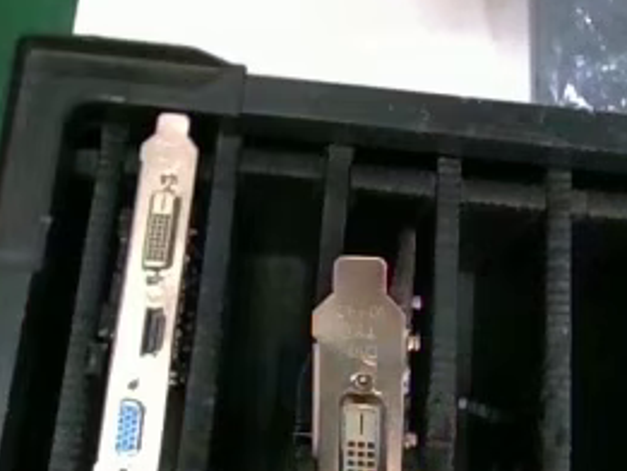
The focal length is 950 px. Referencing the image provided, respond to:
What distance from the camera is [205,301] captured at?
1.055 feet

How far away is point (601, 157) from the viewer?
1.060 ft

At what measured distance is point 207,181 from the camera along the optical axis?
13.06 inches

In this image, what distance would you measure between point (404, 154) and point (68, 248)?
0.399 feet

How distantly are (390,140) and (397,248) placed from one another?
54mm

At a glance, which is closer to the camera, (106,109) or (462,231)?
(106,109)

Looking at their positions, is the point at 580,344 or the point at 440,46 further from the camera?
the point at 440,46

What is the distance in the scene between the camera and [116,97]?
30.8cm

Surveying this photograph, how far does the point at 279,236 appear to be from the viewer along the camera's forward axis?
16.17 inches

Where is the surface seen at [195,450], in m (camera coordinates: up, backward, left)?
(-0.069, -0.313, 0.038)

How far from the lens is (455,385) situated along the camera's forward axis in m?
0.327

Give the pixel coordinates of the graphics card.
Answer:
(359,445)

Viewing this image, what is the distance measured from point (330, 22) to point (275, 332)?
16.5 cm

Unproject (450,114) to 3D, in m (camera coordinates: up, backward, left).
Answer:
(0.041, -0.315, -0.046)

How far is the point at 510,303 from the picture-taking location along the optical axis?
0.369 meters

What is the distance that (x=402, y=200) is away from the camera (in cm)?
33.8

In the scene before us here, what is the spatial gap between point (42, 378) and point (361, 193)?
12.5cm
